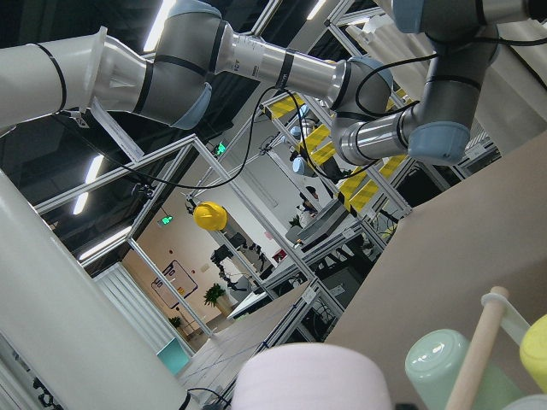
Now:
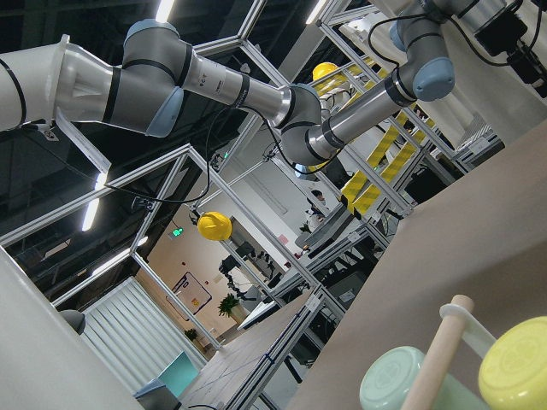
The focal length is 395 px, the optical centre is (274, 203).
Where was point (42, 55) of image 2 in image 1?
[82, 46]
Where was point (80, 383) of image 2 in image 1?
[126, 356]
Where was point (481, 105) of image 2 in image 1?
[480, 112]
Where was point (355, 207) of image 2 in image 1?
[351, 205]
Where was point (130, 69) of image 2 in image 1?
[163, 62]
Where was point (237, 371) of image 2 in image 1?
[233, 358]
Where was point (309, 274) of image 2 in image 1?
[306, 267]
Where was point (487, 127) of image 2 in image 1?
[484, 134]
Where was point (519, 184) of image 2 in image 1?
[519, 191]
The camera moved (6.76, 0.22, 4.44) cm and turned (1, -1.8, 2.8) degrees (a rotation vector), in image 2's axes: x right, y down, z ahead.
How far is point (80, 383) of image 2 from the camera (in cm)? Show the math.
In image 1: (126, 356)
Lens distortion: small
With the camera's turn undone = (126, 356) rotated by (-1, 1.8, -2.8) degrees = (147, 369)
Shift in x = 147 - 80 = 67 px
Pixels from centre = 147 - 274 = -127 px
Depth = (focal length * move right - pixels from centre * move ahead) / shift = (395 * 6.76 - (-127) * 4.44) / 67 = (2670.2 - (-563.88)) / 67 = 3234.08 / 67 = 48.3 cm
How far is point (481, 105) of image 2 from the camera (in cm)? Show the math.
In image 1: (480, 112)
Lens distortion: small
With the camera's turn undone = (480, 112) rotated by (-1, 1.8, -2.8) degrees = (491, 107)
Shift in x = 491 - 481 = 10 px
Pixels from centre = 491 - 274 = 217 px
Depth = (focal length * move right - pixels from centre * move ahead) / shift = (395 * 6.76 - 217 * 4.44) / 10 = (2670.2 - 963.48) / 10 = 1706.72 / 10 = 170.7 cm
